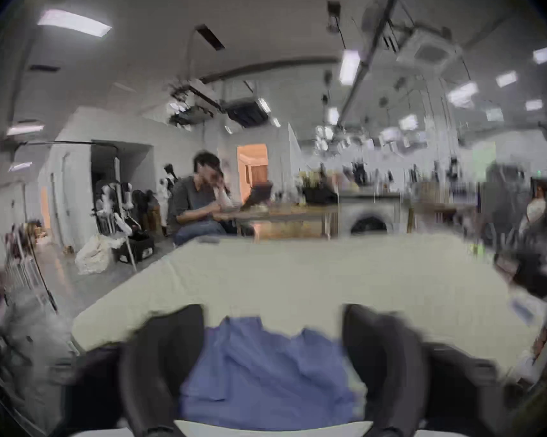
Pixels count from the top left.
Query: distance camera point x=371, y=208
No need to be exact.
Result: 139 cm
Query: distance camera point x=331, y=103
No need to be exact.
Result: 704 cm
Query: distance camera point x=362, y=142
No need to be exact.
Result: 761 cm
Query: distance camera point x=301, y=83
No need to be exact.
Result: 605 cm
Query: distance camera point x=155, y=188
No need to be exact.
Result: 416 cm
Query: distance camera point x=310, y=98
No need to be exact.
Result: 690 cm
